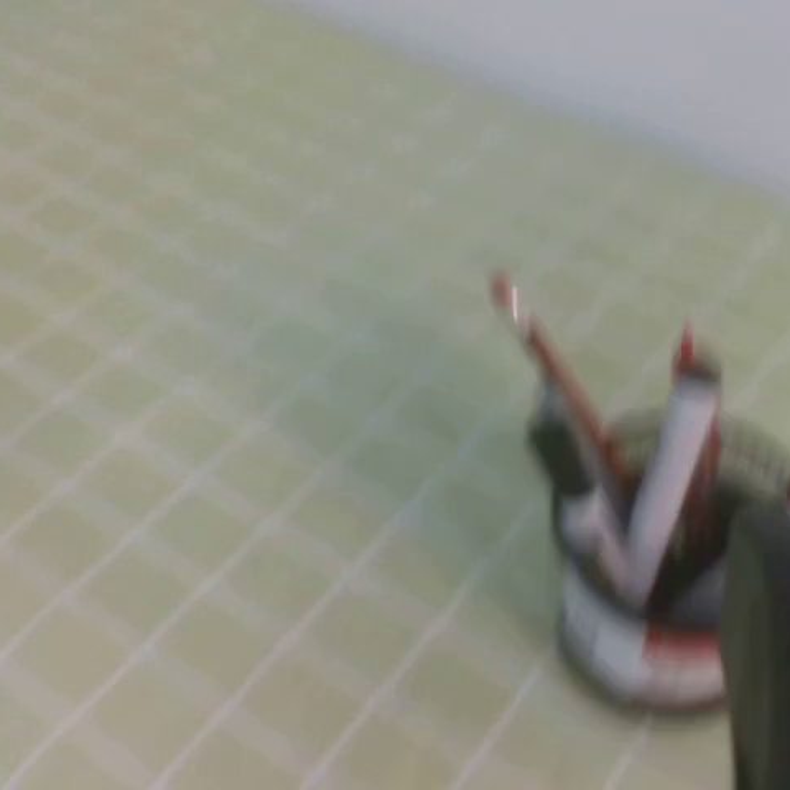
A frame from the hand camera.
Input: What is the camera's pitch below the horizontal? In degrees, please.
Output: 49 degrees
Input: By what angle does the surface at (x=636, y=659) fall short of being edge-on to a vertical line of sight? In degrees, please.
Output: 1 degree
